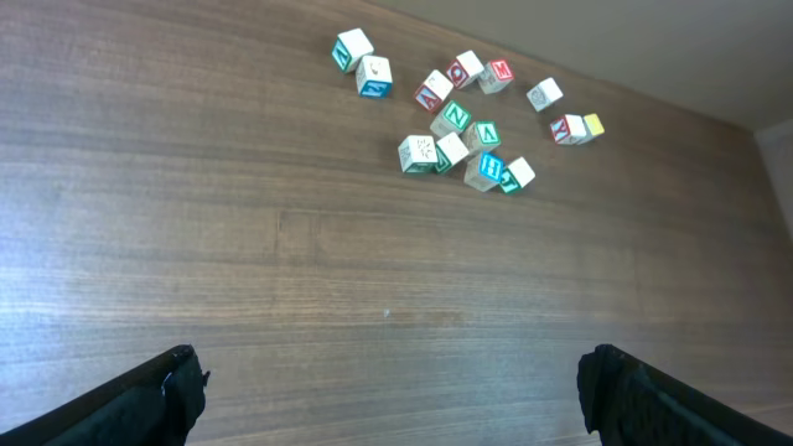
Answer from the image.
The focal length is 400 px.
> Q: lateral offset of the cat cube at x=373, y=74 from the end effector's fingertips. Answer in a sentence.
Lining my fingers up with the cat cube at x=373, y=74 takes a sideways move of 2.5 cm to the left.
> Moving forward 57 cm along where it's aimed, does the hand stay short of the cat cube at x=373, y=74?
Nope.
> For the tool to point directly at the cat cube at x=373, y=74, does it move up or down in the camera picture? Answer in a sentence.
Pointing the TCP at the cat cube at x=373, y=74 means moving it in the image up.
